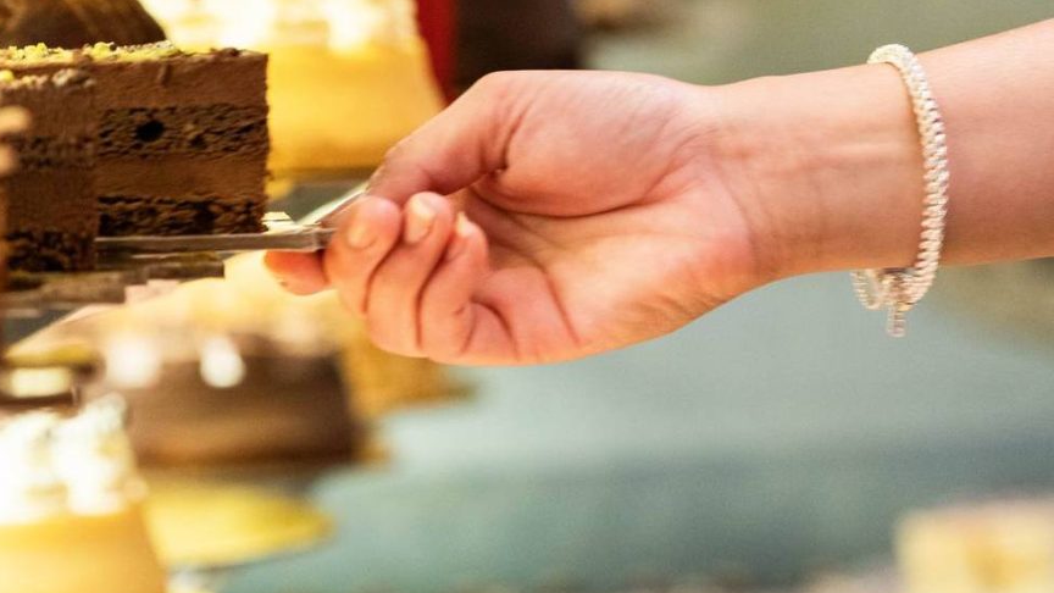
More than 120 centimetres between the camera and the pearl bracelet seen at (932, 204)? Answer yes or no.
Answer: no
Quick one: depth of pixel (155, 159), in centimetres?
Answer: 76.2 centimetres
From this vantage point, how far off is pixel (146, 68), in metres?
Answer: 0.764 metres
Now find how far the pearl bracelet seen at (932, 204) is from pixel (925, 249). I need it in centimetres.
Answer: 1.3 centimetres
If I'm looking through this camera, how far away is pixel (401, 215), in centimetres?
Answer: 74.3 centimetres
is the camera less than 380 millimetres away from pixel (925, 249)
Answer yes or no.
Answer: no
